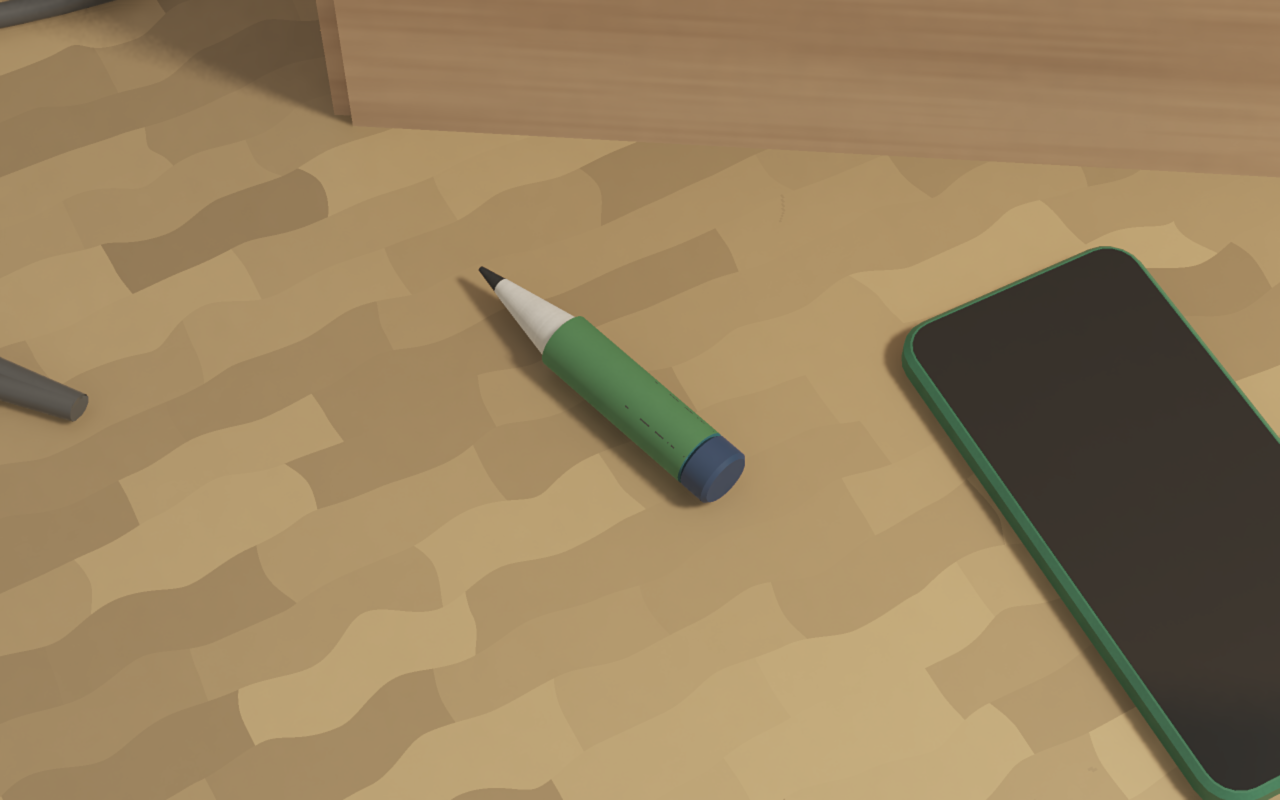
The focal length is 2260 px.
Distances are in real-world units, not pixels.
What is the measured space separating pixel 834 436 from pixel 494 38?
0.13 metres

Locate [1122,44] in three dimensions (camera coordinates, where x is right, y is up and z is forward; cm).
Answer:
(11.9, 8.7, 55.6)

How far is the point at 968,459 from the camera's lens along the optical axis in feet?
1.78

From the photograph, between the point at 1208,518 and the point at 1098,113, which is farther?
the point at 1098,113

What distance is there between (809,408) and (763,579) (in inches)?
1.94

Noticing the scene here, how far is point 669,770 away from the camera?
0.50 meters

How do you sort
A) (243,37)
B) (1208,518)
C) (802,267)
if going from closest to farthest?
(1208,518) < (802,267) < (243,37)

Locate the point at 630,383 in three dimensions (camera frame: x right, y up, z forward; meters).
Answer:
(-0.002, 0.004, 0.540)

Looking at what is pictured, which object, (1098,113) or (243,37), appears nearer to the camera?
(1098,113)

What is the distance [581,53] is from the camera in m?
0.57

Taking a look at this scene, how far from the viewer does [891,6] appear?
550 mm

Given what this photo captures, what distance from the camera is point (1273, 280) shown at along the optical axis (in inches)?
22.69

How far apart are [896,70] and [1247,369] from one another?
0.12 m

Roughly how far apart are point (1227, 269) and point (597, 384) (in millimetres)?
167

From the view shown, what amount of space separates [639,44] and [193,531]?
163mm

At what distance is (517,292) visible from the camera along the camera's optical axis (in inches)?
22.01

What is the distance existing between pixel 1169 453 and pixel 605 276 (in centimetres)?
14.7

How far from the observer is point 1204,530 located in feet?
1.73

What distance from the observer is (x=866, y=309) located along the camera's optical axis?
571 mm

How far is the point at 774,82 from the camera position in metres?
0.58

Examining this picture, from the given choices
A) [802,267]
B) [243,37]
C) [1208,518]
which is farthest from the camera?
[243,37]

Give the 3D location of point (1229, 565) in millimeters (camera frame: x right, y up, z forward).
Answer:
(136, -38, 522)
